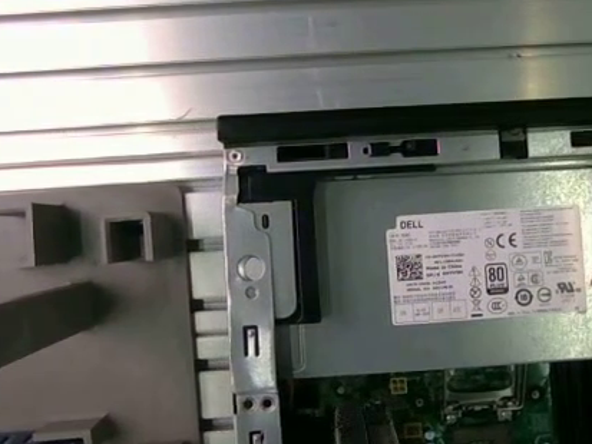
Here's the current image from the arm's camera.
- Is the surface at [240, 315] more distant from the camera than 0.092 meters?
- Yes
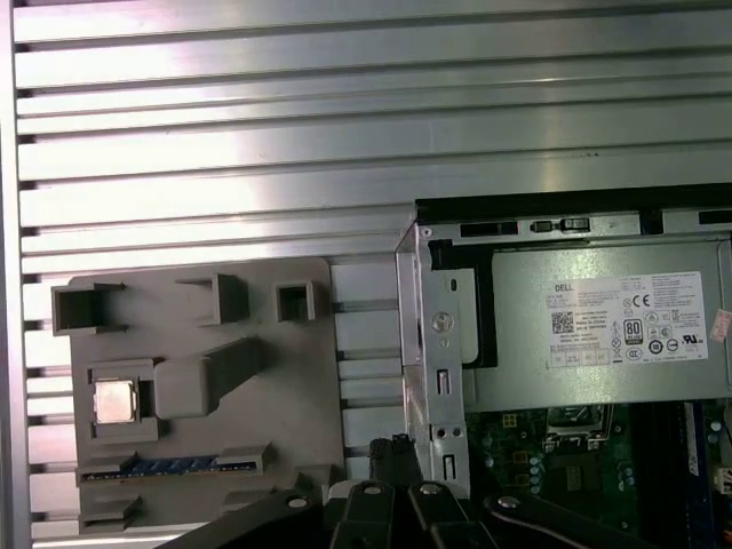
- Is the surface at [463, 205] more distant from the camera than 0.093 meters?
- Yes
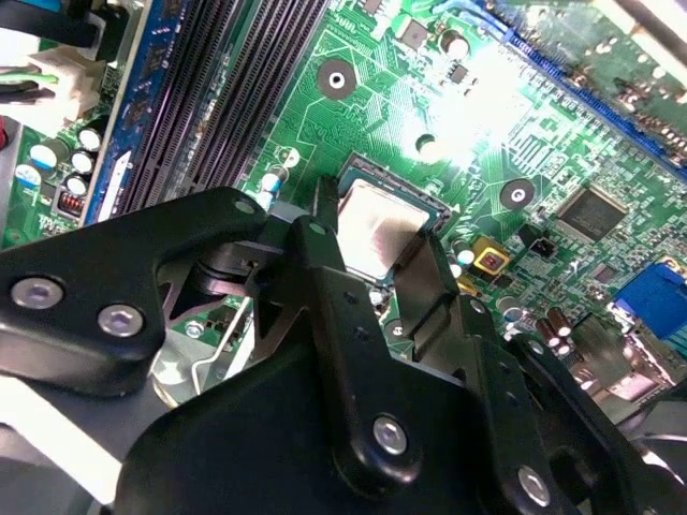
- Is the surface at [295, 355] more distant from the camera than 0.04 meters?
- Yes
